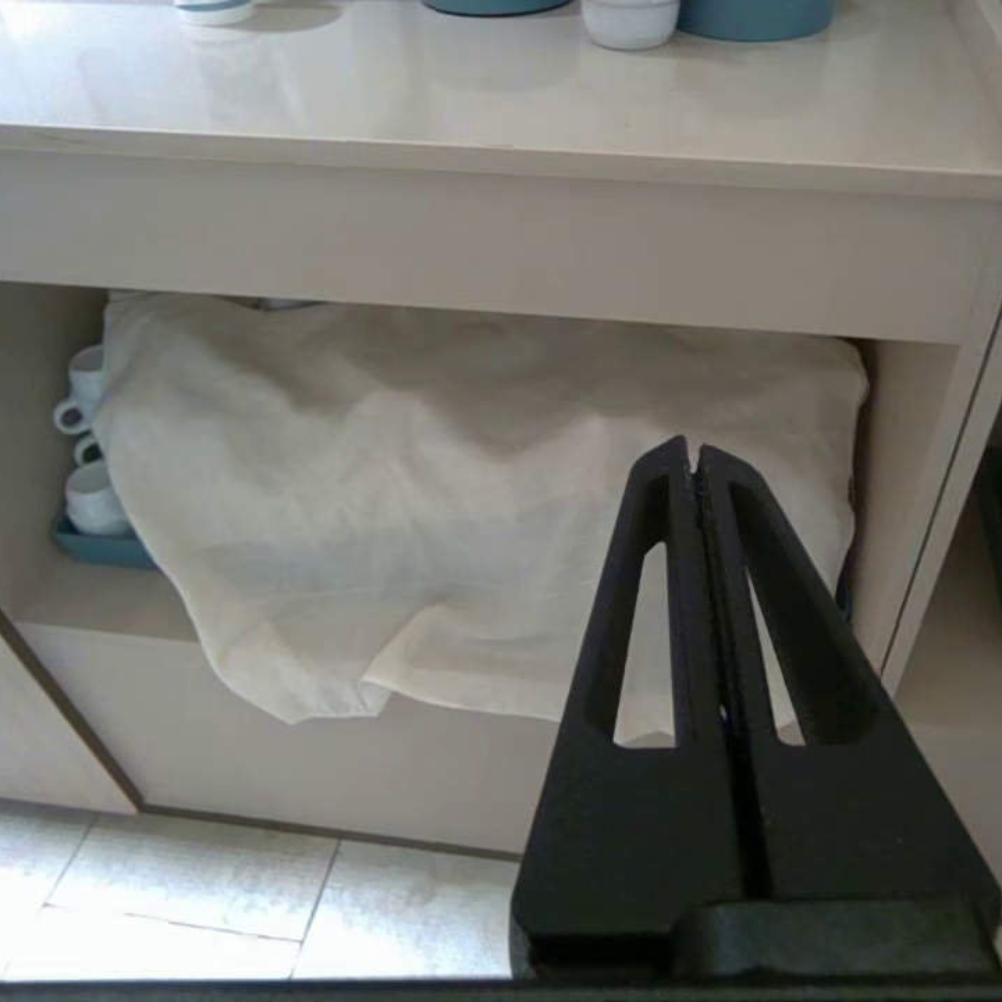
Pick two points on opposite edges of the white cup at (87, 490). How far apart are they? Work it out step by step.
True size: about 7.2 cm
Endpoints: (78, 467), (105, 535)
Size in the image = sqrt((105 - 78)^2 + (535 - 467)^2) = 73 px
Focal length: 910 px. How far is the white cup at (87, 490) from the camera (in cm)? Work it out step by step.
Depth = focal length * true size / size in the image = 910 * 7.2 / 73 = 89.8 cm
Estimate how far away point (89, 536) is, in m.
0.905
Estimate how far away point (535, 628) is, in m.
0.814
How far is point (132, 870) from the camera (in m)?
1.104
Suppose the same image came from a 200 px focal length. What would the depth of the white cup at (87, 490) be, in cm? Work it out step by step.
Depth = focal length * true size / size in the image = 200 * 7.2 / 73 = 19.7 cm
